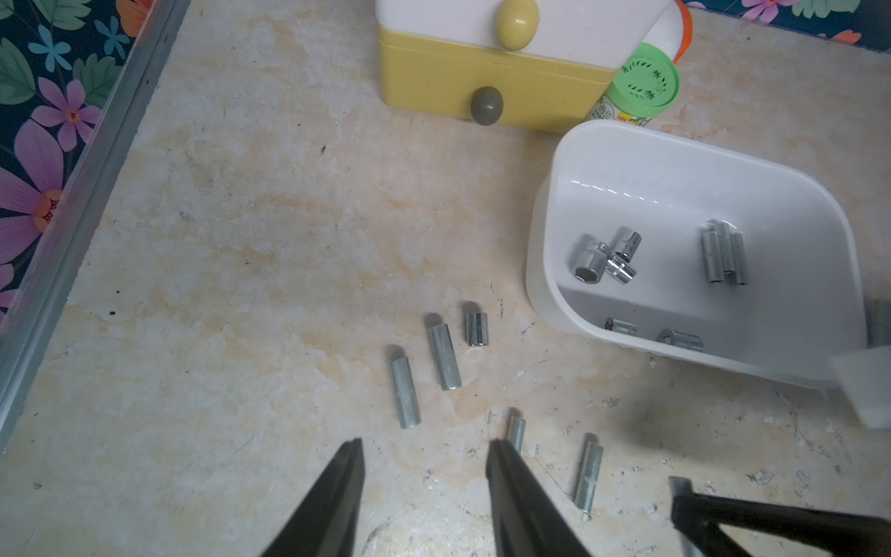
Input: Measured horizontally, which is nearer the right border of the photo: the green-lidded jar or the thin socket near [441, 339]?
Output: the green-lidded jar
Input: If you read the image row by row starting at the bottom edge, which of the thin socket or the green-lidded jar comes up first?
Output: the thin socket
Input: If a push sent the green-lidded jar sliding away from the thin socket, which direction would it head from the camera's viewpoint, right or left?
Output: right
